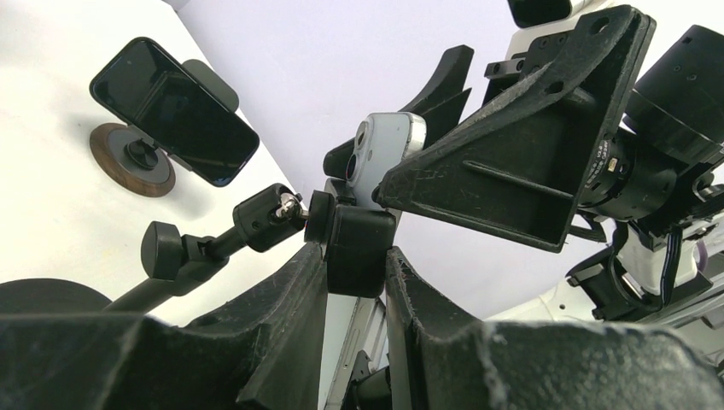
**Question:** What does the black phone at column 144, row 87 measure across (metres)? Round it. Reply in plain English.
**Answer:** The span of the black phone at column 144, row 87 from edge to edge is 0.07 metres.

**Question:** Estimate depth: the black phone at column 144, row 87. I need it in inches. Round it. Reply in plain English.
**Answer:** The estimated depth of the black phone at column 144, row 87 from the camera is 13 inches.

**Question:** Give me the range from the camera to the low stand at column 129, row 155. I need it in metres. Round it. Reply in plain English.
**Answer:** Measured from the camera, the low stand at column 129, row 155 is 0.38 metres away.

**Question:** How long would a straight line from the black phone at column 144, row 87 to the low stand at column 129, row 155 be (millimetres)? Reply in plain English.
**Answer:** The Euclidean distance from the black phone at column 144, row 87 to the low stand at column 129, row 155 measures 85 millimetres.

